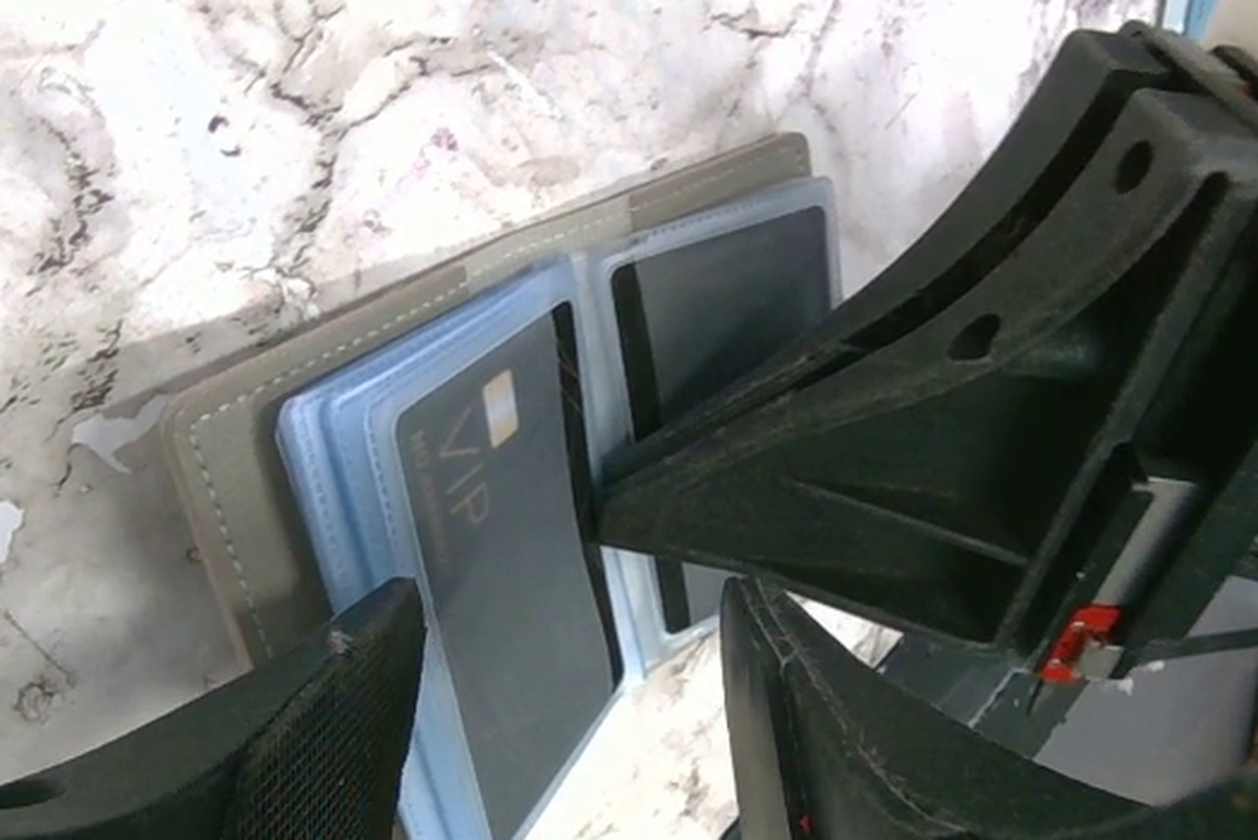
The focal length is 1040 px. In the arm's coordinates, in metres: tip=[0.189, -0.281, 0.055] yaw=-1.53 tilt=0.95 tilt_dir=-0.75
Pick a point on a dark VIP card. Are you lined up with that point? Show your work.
Dark VIP card: at (489, 436)
Where the gripper would land if lowered vertically: (458, 556)
Gap right in the image: about 0.009 m
Gap up in the image: about 0.019 m
Image right, in the arm's axes = (cos(yaw), sin(yaw)) = (cos(-1.53), sin(-1.53)) = (0.041, -0.999)
Image up, in the arm's axes = (-sin(yaw), cos(yaw)) = (0.999, 0.041)
Move = gap right * image right + gap up * image up = 0.009 * (0.041, -0.999) + 0.019 * (0.999, 0.041) = (0.019, -0.008) m
Goal = tip + move = (0.189, -0.281) + (0.019, -0.008) = (0.208, -0.289) m
Distance to move = sqrt(0.019^2 + (-0.008)^2) = 0.021 m
Lined up (within 0.02 m)? 0.021 >= 0.02, so no
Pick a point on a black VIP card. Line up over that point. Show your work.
Black VIP card: at (721, 302)
Where the gripper would land if lowered vertically: (458, 556)
Gap right in the image: about 0.071 m
Gap up in the image: about 0.035 m
Image right, in the arm's axes = (cos(yaw), sin(yaw)) = (cos(-1.53), sin(-1.53)) = (0.041, -0.999)
Image up, in the arm's axes = (-sin(yaw), cos(yaw)) = (0.999, 0.041)
Move = gap right * image right + gap up * image up = 0.071 * (0.041, -0.999) + 0.035 * (0.999, 0.041) = (0.038, -0.069) m
Goal = tip + move = (0.189, -0.281) + (0.038, -0.069) = (0.227, -0.350) m
Distance to move = sqrt(0.038^2 + (-0.069)^2) = 0.079 m
Lined up before the move (within 0.02 m)? 0.079 >= 0.02, so no
